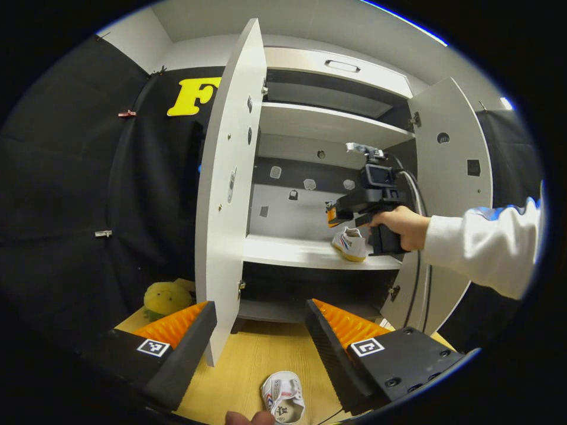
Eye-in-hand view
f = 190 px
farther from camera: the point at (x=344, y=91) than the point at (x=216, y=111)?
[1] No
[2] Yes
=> [2]
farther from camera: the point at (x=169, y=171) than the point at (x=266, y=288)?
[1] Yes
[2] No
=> [1]
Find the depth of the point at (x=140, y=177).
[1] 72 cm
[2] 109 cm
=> [1]
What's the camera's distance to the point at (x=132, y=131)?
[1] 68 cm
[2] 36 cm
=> [1]
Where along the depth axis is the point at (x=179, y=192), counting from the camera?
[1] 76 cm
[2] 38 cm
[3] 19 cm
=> [1]
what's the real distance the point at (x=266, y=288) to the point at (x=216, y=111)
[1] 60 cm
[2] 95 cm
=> [1]
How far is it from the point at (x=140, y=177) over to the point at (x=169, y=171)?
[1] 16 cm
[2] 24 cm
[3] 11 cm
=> [1]
